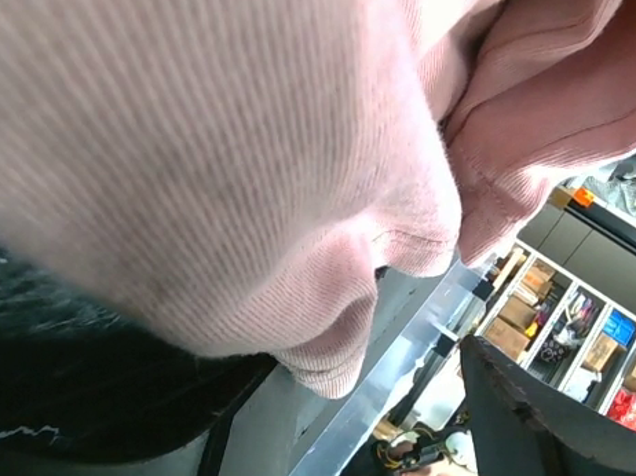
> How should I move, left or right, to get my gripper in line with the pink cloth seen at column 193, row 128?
Left.
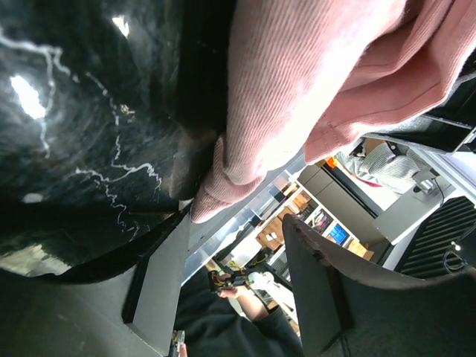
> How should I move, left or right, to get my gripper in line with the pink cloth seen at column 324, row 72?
Right.
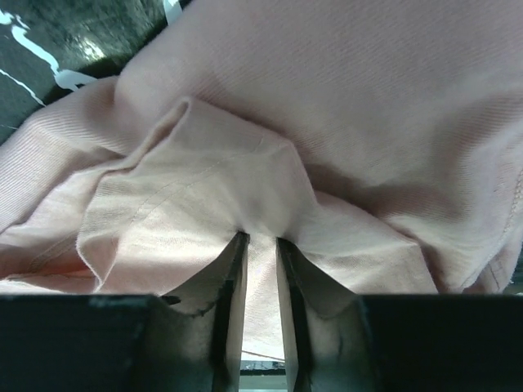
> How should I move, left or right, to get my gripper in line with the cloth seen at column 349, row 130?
Right.
